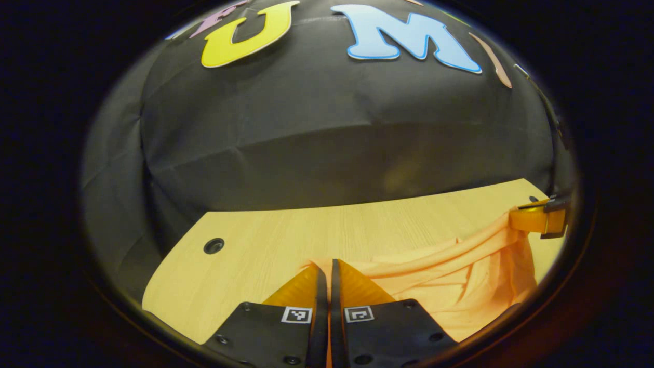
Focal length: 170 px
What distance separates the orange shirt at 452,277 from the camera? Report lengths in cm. 13.9 centimeters
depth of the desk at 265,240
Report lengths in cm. 28.8 centimeters
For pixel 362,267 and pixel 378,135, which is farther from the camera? Pixel 378,135
